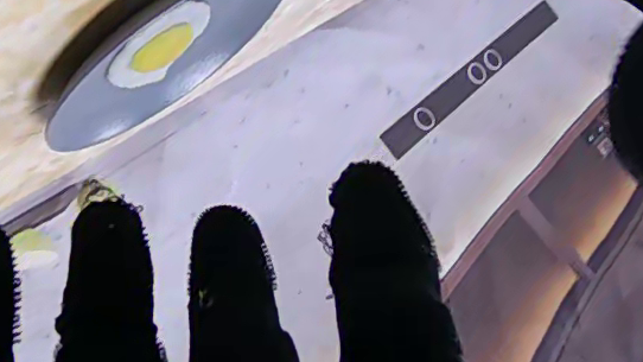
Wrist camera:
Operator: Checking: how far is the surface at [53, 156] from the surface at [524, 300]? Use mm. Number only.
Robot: 529
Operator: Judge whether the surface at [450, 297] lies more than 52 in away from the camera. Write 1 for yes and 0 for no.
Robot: 0
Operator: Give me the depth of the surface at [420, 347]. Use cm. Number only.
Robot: 10.6
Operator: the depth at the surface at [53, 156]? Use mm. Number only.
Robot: 473
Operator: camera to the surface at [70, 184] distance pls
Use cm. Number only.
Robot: 57.9
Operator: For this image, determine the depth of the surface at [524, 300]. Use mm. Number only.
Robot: 750
